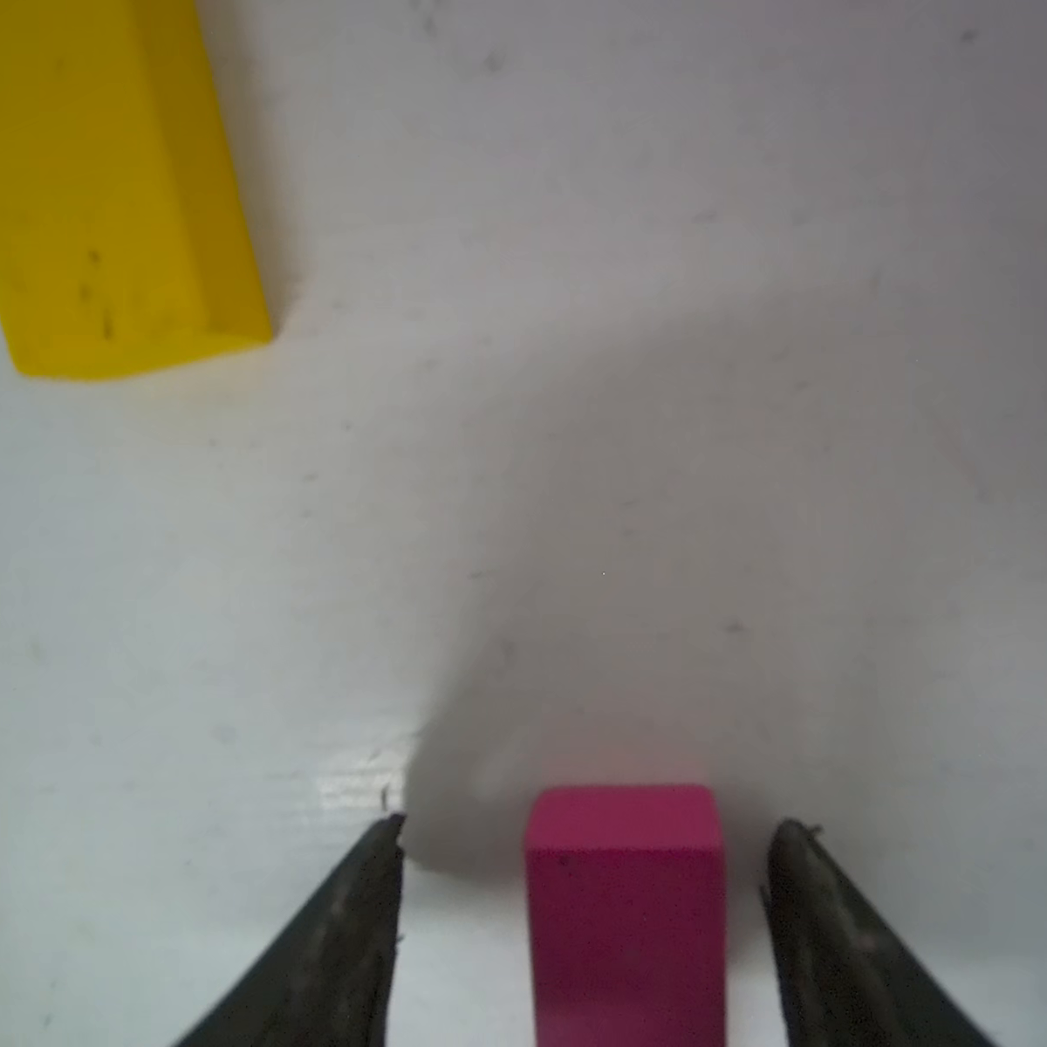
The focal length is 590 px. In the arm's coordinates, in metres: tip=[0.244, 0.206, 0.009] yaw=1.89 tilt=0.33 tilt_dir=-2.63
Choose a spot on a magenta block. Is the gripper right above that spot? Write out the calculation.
Magenta block: at (624, 905)
Spot straight below the gripper: (600, 860)
Error right in the image ≈ 0.004 m
Error up in the image ≈ 0.003 m
Image right, in the arm's axes = (cos(yaw), sin(yaw)) = (cos(1.89), sin(1.89)) = (-0.314, 0.949)
Image up, in the arm's axes = (-sin(yaw), cos(yaw)) = (-0.949, -0.314)
Move = error right · image right + error up · image up = 0.004 · (-0.314, 0.949) + 0.003 · (-0.949, -0.314) = (-0.004, 0.003) m
Goal = tip + move = (0.244, 0.206) + (-0.004, 0.003) = (0.240, 0.209) m
Length of the move = √((-0.004)² + 0.003²) = 0.005 m
Lined up (within 0.02 m)? 0.005 < 0.02, so yes
